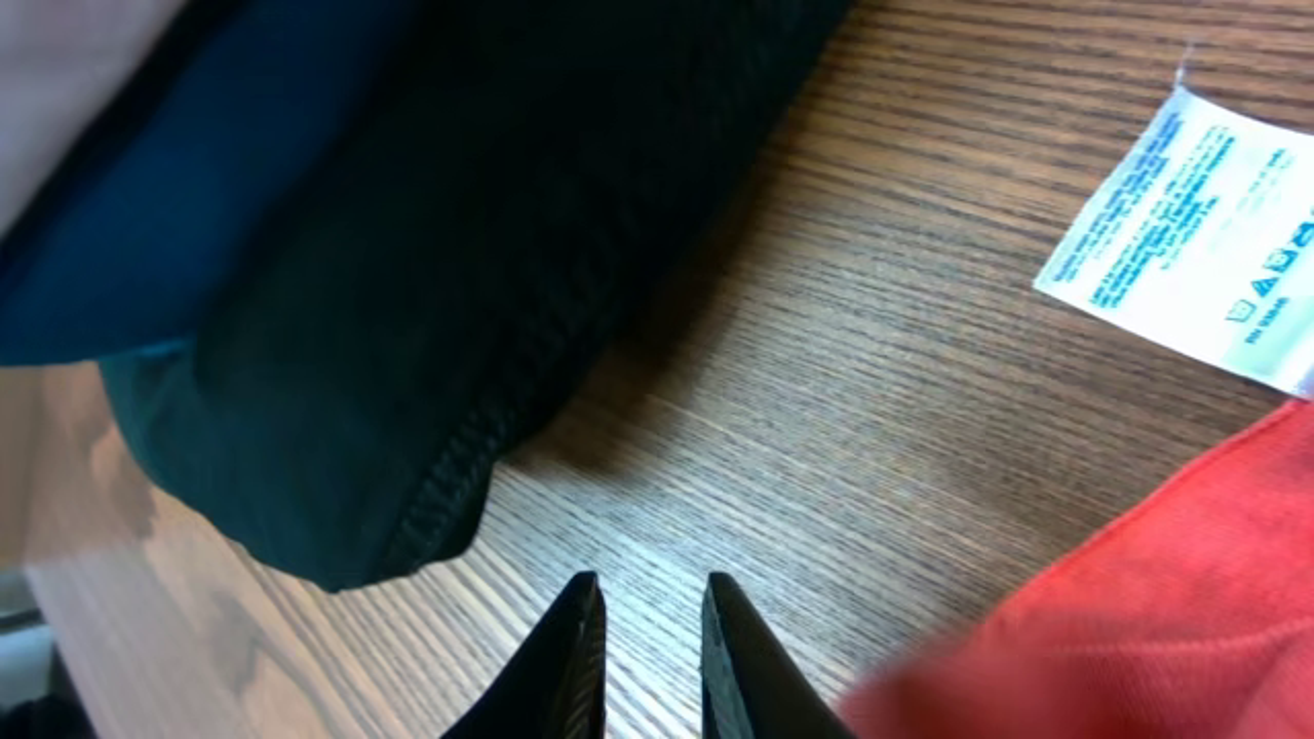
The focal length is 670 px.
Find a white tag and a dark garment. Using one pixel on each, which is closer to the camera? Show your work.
White tag: pixel (1183, 255), depth ≈ 10.1 cm
Dark garment: pixel (545, 161), depth ≈ 12.2 cm
Compare the depths: 10.1 < 12.2
Answer: white tag
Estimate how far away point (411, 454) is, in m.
0.129
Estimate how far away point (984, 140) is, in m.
0.117
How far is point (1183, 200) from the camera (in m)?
0.101
